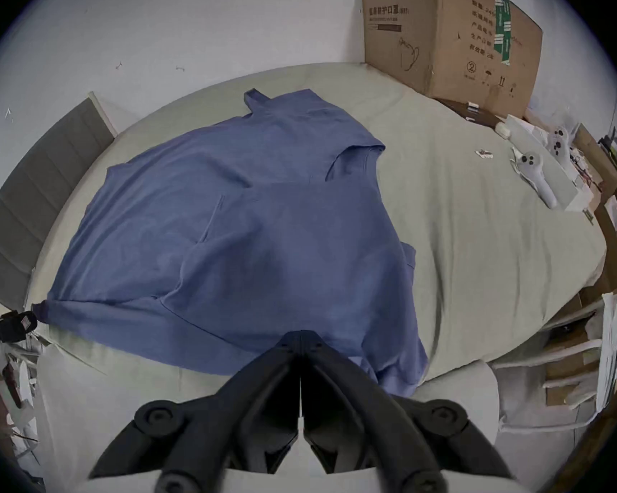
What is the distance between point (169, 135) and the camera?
1.392 ft

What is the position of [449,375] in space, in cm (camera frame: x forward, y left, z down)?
(12.3, -12.1, 10.8)

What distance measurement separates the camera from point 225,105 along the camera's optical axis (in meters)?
0.474

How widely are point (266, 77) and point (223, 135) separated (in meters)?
0.542

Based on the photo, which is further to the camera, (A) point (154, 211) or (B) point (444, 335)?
(A) point (154, 211)

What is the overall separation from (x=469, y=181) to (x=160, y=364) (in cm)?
43.7

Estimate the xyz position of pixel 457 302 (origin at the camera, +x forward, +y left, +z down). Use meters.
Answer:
(0.148, -0.135, 0.049)

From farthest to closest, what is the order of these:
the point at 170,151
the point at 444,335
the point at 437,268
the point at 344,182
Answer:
the point at 170,151 → the point at 344,182 → the point at 437,268 → the point at 444,335

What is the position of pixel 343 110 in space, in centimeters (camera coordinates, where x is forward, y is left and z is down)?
(33.7, -7.0, -26.5)

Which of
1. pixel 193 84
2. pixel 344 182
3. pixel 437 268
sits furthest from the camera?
pixel 193 84

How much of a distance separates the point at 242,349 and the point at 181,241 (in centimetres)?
14.7

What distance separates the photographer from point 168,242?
0.698 feet

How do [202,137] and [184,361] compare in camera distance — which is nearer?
[184,361]

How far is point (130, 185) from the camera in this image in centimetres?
31.7

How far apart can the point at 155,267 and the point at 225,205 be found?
0.365 ft

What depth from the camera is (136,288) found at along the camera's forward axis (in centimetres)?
17.5

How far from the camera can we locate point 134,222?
247 millimetres

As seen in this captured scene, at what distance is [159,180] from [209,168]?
0.387 ft

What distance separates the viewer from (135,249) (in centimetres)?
21.6

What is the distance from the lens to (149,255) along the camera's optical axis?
0.678 feet

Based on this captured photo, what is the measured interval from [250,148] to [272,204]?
0.531 ft

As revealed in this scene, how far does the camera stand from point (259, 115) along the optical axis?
1.144ft

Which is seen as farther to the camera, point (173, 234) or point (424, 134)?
point (424, 134)
